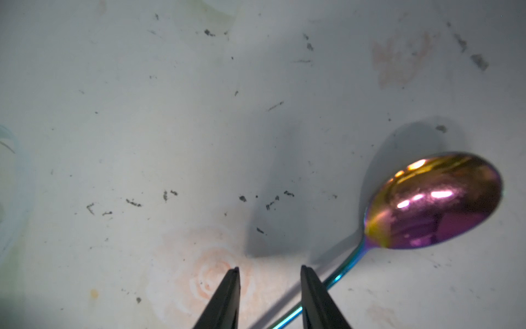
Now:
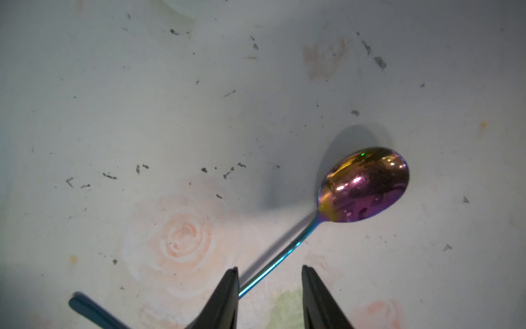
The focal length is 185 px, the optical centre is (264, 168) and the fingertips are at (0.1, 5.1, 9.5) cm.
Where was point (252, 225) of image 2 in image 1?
[298, 264]
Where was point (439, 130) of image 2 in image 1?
out of view
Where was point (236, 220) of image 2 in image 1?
[280, 259]
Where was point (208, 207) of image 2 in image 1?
[246, 242]
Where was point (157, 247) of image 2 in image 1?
[186, 287]
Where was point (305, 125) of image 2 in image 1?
[371, 144]
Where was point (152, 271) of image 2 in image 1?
[180, 313]
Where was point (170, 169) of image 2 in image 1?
[202, 196]
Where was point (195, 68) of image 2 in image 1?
[234, 77]
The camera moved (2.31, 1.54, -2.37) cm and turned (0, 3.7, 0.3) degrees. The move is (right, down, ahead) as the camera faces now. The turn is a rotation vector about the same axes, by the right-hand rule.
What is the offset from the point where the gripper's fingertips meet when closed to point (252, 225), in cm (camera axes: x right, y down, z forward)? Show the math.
Match in image 1: (298, 264)
Lens distortion: small
Corrected for the turn = (298, 264) rotated by (0, -3.7, -0.3) degrees = (286, 263)
Disparity in y = 263 - 225 = 38 px
Pixels from centre = 263 - 168 = 95 px
Depth = (focal length * move down - pixels from centre * move ahead) / disparity = (185 * 1.54 - 95 * (-2.37)) / 38 = (284.9 - (-225.15)) / 38 = 510.05 / 38 = 13.4 cm
Right of the camera: about -0.9 cm
Down from the camera: about 3.8 cm
From the fingertips = (right, down, depth) - fingertips = (-0.9, 3.8, 13.4) - (0.1, 5.1, 9.5) = (-1.0, -1.3, 3.9) cm
Between the fingers? no
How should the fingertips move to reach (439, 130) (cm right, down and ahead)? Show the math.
Match in image 1: out of view, so can't triangulate
Depth by eye: about 12.1 cm
Right of the camera = (x - centre x) * depth / focal length = (439 - 264) * 12.1 / 185 = 11.4 cm
Down from the camera = (y - centre y) * depth / focal length = (130 - 168) * 12.1 / 185 = -2.5 cm
From the fingertips = (right, down, depth) - fingertips = (11.4, -2.5, 12.1) - (0.1, 5.1, 9.5) = (11.3, -7.6, 2.6) cm
Between the fingers? no
